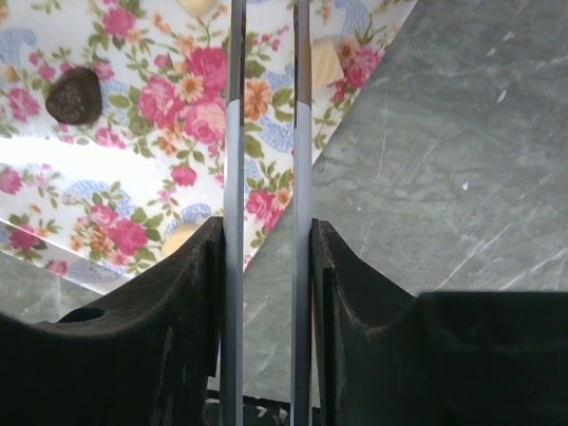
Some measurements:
the chocolate at pixel [74, 104] how wide Answer: roughly 2.8 cm
What distance is the chocolate at pixel [74, 104] from the camera at? Answer: roughly 26.0 cm
